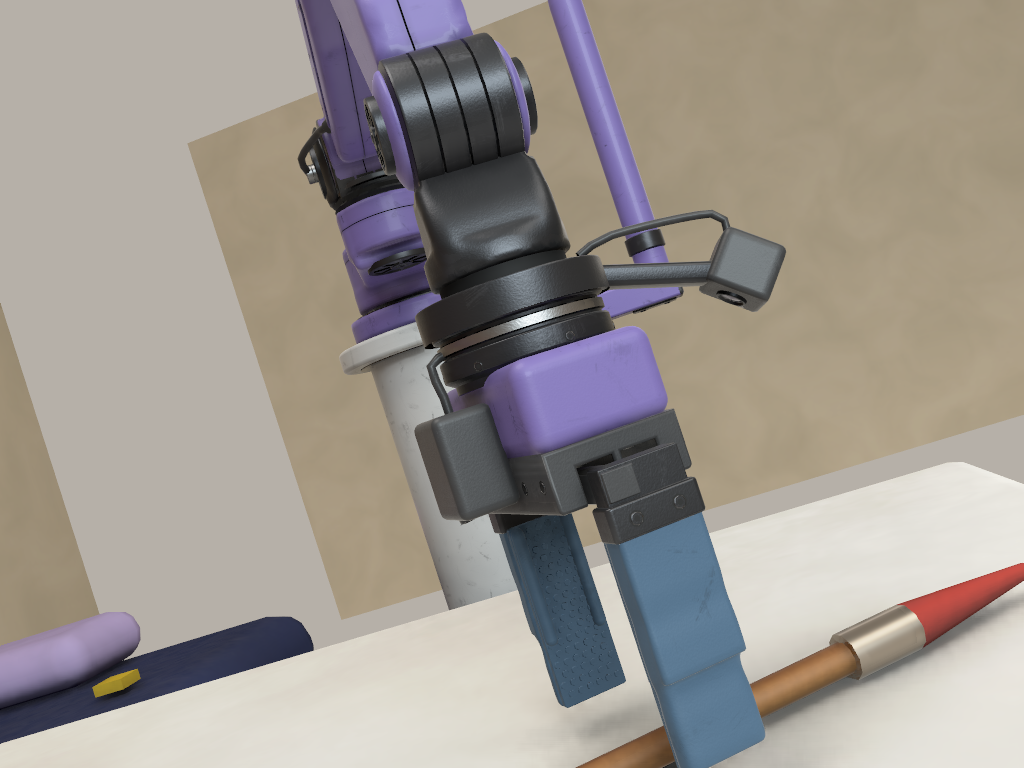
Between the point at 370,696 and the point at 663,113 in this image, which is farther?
the point at 663,113

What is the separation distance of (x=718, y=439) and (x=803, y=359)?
625mm

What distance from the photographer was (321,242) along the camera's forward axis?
5.697 meters

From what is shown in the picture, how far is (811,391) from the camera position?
529.7cm

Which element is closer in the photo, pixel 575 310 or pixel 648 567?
pixel 648 567

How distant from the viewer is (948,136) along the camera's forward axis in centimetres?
515.0

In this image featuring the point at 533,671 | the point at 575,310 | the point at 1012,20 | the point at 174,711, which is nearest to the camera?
the point at 575,310

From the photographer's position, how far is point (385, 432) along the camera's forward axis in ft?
18.611

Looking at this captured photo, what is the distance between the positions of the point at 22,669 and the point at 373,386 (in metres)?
3.642

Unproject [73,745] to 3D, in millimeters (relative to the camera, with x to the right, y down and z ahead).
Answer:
(-320, 264, 718)

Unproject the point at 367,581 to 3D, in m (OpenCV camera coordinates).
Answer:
(-0.840, 1.149, 5.717)

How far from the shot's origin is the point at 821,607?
0.464m

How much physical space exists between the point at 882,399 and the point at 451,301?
5.307m

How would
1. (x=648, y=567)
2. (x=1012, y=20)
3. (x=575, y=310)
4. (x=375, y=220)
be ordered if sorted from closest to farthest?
1. (x=648, y=567)
2. (x=575, y=310)
3. (x=375, y=220)
4. (x=1012, y=20)

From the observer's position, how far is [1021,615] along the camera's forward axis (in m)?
0.373

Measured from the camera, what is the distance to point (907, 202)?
17.033 feet

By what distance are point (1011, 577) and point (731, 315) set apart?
200.12 inches

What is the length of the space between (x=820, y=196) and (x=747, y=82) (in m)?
0.731

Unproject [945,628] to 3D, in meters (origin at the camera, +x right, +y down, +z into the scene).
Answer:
(0.164, 0.092, 0.372)

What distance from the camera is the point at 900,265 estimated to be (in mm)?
5207

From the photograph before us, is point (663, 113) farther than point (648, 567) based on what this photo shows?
Yes

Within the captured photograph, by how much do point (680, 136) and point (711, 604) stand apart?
17.490 feet

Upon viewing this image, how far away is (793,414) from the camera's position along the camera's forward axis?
5315mm
